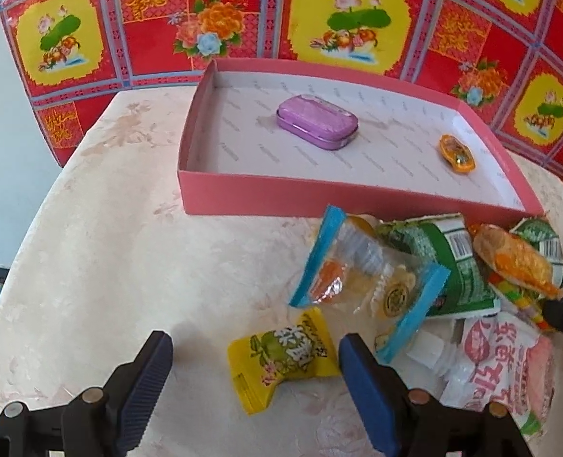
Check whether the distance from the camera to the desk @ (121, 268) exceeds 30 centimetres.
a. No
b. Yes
a.
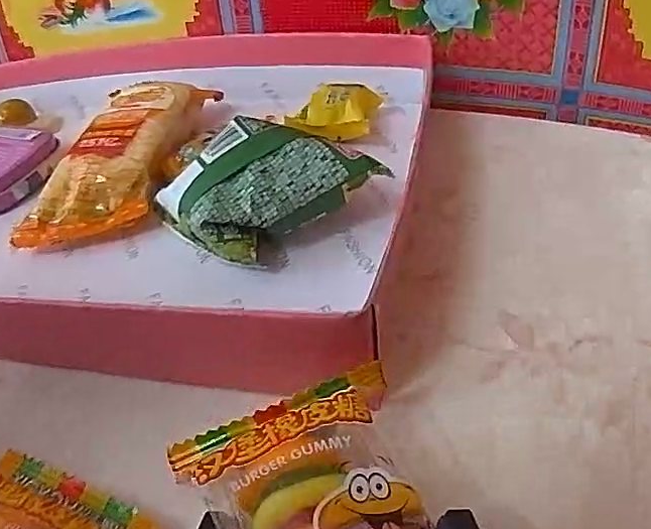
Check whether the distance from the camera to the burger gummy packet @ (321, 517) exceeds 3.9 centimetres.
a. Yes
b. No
a.
